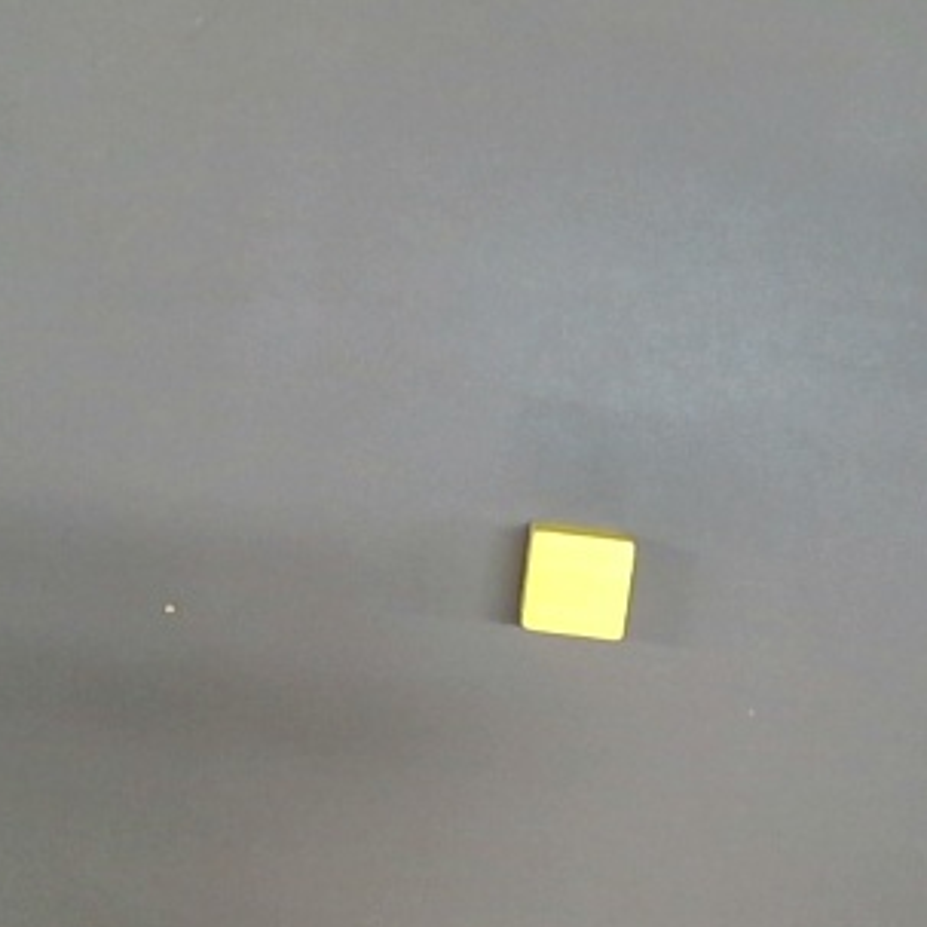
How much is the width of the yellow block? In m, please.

0.05 m.

